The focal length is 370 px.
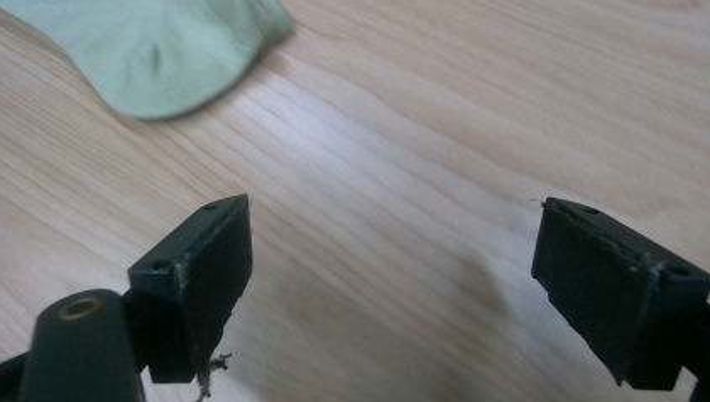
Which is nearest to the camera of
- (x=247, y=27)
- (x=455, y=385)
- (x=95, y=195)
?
(x=455, y=385)

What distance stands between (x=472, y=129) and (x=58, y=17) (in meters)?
0.181

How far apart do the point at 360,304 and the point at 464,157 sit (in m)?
0.063

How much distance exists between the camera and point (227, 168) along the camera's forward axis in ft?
0.432

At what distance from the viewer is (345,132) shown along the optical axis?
0.446 ft

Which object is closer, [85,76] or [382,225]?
[382,225]

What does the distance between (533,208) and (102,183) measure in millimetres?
152

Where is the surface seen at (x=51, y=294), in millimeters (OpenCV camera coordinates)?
(-97, 30, 116)

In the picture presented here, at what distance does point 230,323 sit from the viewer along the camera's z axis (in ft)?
0.371

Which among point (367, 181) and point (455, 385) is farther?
point (367, 181)

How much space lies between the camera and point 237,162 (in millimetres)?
132

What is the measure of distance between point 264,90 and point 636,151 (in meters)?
0.140

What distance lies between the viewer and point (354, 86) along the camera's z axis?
0.143m

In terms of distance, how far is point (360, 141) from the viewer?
5.31 inches

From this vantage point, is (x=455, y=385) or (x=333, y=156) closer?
(x=455, y=385)

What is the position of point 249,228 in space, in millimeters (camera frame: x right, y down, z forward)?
(-27, 7, 94)

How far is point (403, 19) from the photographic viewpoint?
0.510 ft

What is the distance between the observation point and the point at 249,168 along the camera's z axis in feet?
0.432

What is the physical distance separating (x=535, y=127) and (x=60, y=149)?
0.582ft

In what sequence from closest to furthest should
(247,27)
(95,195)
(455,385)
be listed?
1. (455,385)
2. (95,195)
3. (247,27)

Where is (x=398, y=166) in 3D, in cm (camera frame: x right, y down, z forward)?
(1.5, -1.2, 13.1)

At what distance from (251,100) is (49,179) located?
0.077 m

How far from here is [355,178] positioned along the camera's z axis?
13.0 centimetres
